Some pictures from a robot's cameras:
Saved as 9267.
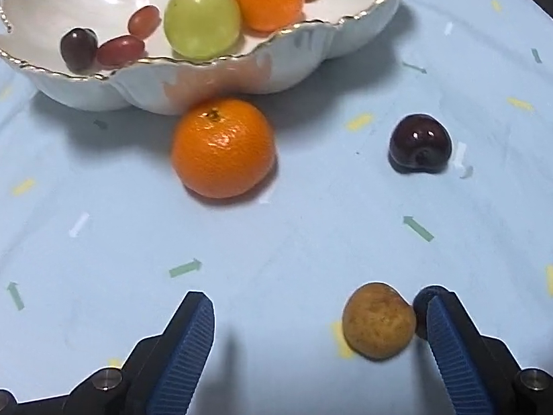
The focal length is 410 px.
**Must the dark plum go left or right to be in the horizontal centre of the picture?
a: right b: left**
b

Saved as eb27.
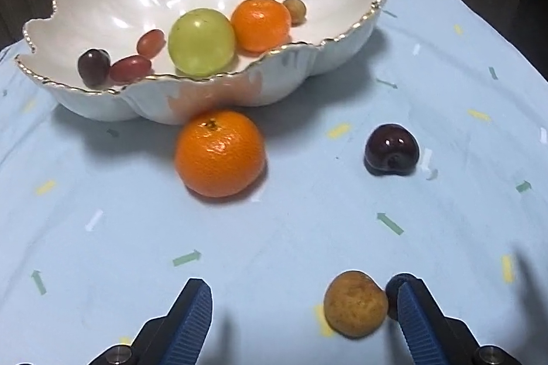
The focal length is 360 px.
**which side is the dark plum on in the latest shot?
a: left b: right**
b

